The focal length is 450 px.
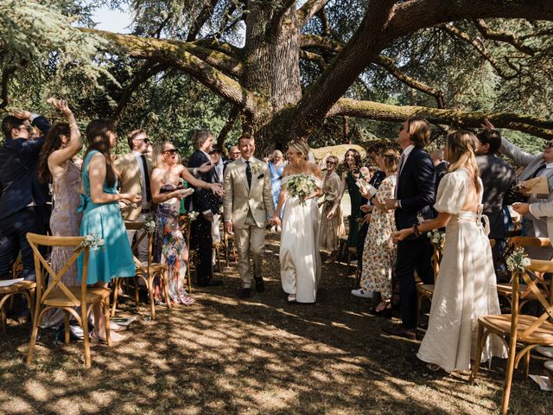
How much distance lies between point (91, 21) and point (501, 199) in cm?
683

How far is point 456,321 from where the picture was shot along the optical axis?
12.9ft

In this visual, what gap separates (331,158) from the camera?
8.73 metres

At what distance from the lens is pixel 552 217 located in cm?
446

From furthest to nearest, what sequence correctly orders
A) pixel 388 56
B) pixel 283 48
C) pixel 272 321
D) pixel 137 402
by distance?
pixel 388 56, pixel 283 48, pixel 272 321, pixel 137 402

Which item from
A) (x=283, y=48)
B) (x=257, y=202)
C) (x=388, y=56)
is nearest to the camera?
(x=257, y=202)

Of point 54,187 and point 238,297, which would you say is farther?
point 238,297

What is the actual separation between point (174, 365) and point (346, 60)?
619 centimetres

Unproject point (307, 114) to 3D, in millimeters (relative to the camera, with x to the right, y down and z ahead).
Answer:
(651, -1971, 9562)

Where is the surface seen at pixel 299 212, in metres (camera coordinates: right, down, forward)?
(0.33, 0.07, 6.42)

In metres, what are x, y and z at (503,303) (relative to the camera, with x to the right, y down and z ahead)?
(3.26, 1.37, 6.47)

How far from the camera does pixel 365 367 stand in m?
4.24

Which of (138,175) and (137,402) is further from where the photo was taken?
(138,175)

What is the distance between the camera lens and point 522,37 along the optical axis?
10578 millimetres

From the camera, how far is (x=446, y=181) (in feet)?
12.9

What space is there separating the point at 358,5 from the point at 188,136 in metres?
32.2

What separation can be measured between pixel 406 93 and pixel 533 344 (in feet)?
54.3

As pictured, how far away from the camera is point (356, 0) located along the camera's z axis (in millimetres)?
13281

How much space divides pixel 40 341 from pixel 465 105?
82.6ft

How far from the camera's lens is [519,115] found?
999 centimetres

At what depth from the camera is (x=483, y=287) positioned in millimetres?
3953

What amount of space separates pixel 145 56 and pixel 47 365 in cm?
707
